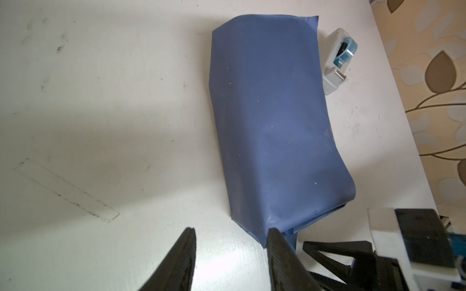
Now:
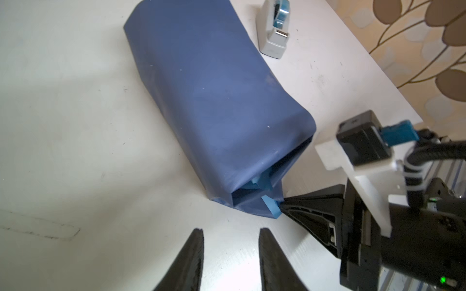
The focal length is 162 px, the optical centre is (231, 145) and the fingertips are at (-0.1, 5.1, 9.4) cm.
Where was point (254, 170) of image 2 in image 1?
[293, 221]
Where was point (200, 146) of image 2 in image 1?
[251, 180]
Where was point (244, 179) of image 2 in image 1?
[282, 228]
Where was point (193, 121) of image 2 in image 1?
[253, 154]
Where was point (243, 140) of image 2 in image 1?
[291, 187]
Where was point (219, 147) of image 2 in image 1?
[271, 190]
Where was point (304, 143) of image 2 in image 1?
[338, 207]
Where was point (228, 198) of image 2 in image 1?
[263, 239]
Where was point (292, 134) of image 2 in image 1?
[334, 198]
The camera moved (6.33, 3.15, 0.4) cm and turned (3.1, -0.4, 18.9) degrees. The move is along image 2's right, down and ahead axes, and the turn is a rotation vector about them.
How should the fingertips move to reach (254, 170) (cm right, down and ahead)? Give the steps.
Match in image 1: (293, 221)
Lens distortion: small
Without the rotation = (293, 221) rotated by (-3.1, 0.4, -18.9) degrees = (319, 207)
Shift in x = 319 - 254 = 65 px
Pixels from centre = 319 - 231 = 88 px
Depth = (focal length * move right - pixels from centre * move ahead) / shift = (162 * 6.33 - 88 * 0.4) / 65 = (1025.46 - 35.2) / 65 = 990.26 / 65 = 15.2 cm
Right of the camera ≈ 2.1 cm
Down from the camera ≈ 2.2 cm
Offset = (right, down, depth) - fingertips = (2.1, 2.2, 15.2) - (-0.1, 5.1, 9.4) = (2.2, -2.9, 5.8) cm
Between the fingers? no
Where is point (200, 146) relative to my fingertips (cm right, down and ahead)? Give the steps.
Match in image 1: (251, 180)
Lens distortion: small
Without the rotation = (251, 180) rotated by (-3.1, 0.4, -18.9) degrees = (264, 180)
Shift in x = 264 - 200 = 64 px
Pixels from centre = 264 - 231 = 33 px
Depth = (focal length * move right - pixels from centre * move ahead) / shift = (162 * 6.33 - 33 * 0.4) / 64 = (1025.46 - 13.2) / 64 = 1012.26 / 64 = 15.8 cm
Right of the camera = (x - centre x) * depth / focal length = (200 - 231) * 15.8 / 162 = -3.0 cm
Down from the camera = (y - centre y) * depth / focal length = (146 - 145) * 15.8 / 162 = 0.1 cm
Offset = (right, down, depth) - fingertips = (-3.0, 0.1, 15.8) - (-0.1, 5.1, 9.4) = (-2.9, -5.0, 6.4) cm
Between the fingers? no
